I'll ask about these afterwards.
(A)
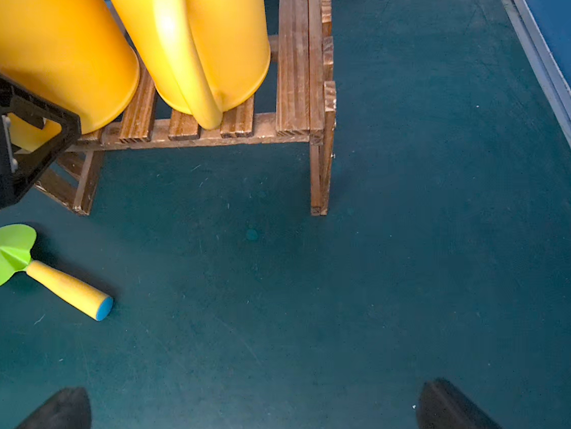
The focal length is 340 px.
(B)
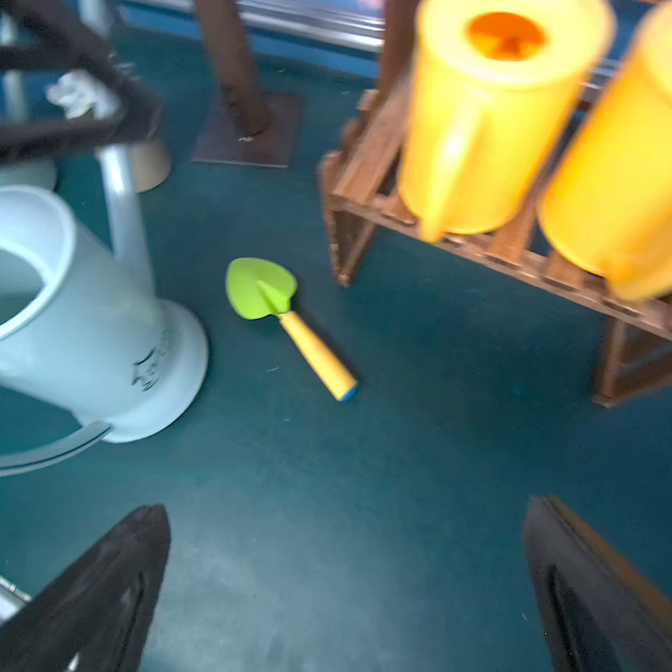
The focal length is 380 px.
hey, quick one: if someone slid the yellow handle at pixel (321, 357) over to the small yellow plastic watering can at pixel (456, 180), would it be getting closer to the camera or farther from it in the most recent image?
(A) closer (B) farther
(A)
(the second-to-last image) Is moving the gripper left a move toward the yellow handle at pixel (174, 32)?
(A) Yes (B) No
(A)
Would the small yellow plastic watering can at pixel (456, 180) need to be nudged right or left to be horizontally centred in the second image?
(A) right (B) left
(B)
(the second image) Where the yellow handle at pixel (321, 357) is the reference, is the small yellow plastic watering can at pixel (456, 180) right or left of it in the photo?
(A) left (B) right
(B)
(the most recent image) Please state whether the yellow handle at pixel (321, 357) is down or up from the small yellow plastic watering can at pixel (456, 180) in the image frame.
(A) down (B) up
(A)
